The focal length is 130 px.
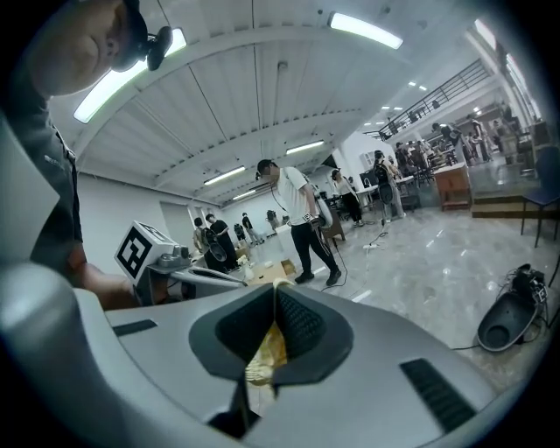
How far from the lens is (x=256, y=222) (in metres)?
5.217

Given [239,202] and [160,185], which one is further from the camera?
[239,202]

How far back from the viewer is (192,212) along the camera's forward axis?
14.072 ft

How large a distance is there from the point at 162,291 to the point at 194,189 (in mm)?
5085

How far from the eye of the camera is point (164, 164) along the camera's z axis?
7.268 ft

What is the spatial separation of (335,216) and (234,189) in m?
4.034

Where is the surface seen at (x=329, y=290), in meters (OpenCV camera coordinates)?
(0.645, 0.855, 1.459)

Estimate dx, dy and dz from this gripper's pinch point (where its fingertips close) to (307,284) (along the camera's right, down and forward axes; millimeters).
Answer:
(445, 868, 1657)

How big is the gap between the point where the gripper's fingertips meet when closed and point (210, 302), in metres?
0.052

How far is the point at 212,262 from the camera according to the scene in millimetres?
2830

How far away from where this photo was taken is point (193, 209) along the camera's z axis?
440.0 centimetres

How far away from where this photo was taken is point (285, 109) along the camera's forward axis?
7.116ft

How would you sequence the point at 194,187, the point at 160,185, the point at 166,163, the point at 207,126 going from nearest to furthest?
the point at 207,126 < the point at 166,163 < the point at 160,185 < the point at 194,187

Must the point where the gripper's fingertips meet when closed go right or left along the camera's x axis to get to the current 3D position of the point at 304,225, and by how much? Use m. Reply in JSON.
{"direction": "right", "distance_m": 0.323}

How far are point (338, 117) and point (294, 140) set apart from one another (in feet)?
4.496

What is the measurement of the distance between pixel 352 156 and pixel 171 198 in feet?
20.012

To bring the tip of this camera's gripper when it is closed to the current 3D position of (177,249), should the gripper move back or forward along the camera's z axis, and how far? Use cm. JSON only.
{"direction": "forward", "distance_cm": 8.3}

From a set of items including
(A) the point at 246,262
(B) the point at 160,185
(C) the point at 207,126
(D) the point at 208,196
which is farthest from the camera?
(D) the point at 208,196

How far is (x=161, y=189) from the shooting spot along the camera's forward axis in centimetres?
271.1

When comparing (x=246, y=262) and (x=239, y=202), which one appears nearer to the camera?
(x=246, y=262)

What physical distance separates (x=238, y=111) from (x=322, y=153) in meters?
3.795

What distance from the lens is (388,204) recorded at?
2421mm

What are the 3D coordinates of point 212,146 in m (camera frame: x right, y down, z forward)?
(-1.402, -1.606, 2.487)

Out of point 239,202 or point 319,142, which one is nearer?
point 319,142

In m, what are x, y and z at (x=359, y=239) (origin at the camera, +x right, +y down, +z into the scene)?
(1.663, 0.379, 2.417)

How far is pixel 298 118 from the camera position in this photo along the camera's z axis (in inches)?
101.15

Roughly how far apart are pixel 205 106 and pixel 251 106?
0.772m
